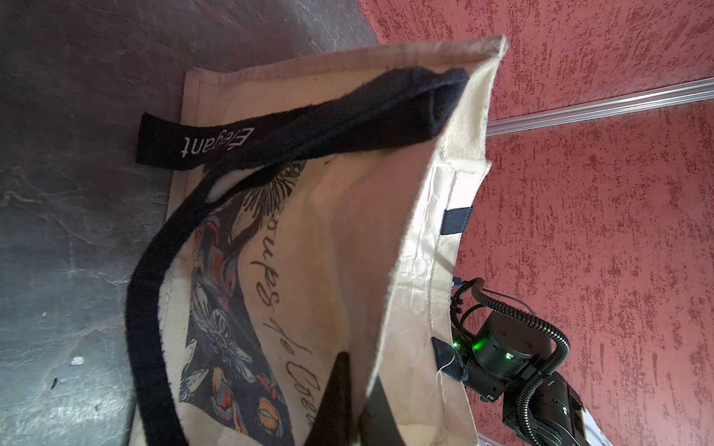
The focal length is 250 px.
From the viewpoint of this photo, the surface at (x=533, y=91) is 27.1 inches away.
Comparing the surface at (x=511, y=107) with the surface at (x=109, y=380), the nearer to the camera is the surface at (x=109, y=380).
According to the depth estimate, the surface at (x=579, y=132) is 29.1 inches from the camera.
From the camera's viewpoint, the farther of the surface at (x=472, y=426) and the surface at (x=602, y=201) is the surface at (x=602, y=201).
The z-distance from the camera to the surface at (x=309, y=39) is 14.6 inches.
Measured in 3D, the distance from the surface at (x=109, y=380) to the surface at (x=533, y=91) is 37.6 inches.
